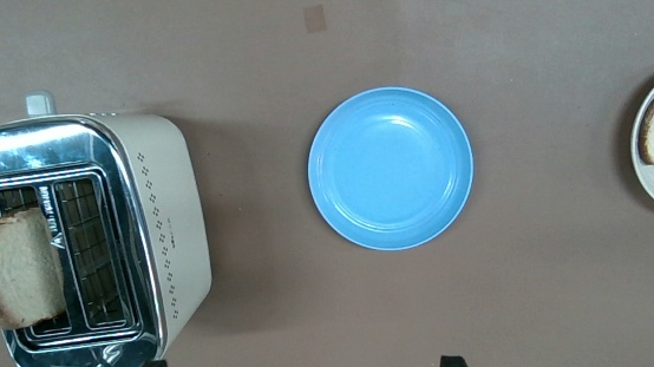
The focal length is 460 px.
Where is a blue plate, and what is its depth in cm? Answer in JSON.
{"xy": [388, 168], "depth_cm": 56.7}
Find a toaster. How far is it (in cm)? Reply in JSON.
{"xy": [85, 243], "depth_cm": 41.9}
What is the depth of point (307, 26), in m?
0.546
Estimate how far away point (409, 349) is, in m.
0.620
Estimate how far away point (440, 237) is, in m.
0.592
